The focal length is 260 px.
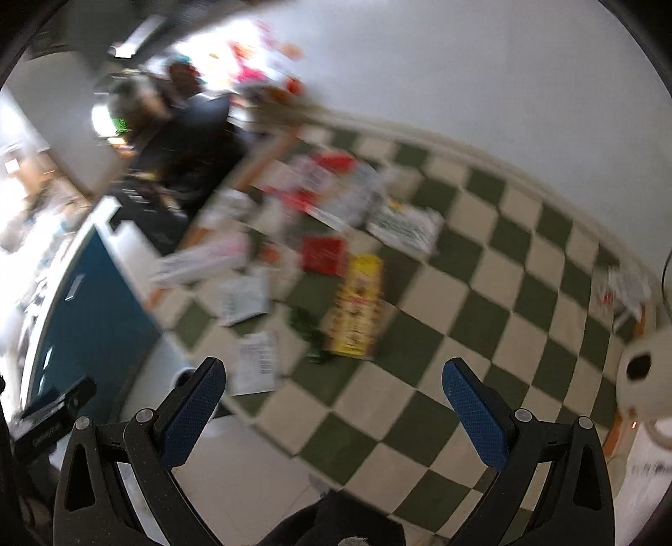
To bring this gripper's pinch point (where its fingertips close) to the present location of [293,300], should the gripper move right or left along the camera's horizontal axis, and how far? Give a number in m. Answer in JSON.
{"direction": "left", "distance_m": 0.059}

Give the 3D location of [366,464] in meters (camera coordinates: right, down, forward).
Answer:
(0.039, 0.219, 0.265)

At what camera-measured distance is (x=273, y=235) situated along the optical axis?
41.8 cm

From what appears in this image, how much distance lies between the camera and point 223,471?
37.15 inches

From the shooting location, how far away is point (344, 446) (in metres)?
0.28

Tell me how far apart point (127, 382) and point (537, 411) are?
1.87 metres

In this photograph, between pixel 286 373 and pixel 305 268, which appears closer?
pixel 286 373

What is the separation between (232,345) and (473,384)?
34.4 centimetres

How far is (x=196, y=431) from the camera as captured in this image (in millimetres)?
79

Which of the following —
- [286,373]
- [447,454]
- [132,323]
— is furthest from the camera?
[132,323]

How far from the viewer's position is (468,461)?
24.0cm

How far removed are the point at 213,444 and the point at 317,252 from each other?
1.18 meters

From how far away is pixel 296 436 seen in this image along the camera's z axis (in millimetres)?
293

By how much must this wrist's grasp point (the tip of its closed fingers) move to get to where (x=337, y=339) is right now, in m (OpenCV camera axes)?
(0.003, 0.030, 0.188)

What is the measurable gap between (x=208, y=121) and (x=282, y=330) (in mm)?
601

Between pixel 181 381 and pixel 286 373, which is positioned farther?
pixel 181 381

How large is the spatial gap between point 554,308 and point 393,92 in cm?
45.9

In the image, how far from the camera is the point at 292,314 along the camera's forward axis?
1.121 feet

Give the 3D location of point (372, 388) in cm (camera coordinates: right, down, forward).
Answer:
(4.7, 12.6, 30.4)

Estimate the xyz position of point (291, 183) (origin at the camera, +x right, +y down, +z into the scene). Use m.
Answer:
(-0.080, -0.192, 0.458)

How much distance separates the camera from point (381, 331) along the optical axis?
33.1cm

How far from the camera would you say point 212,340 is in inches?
14.45

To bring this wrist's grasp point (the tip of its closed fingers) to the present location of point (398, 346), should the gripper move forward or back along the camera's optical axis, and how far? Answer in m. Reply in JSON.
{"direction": "forward", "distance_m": 0.190}

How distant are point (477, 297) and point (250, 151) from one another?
56.7 cm

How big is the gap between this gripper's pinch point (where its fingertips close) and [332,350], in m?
0.19

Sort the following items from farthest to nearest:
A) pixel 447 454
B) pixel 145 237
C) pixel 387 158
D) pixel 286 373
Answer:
pixel 145 237 → pixel 387 158 → pixel 286 373 → pixel 447 454
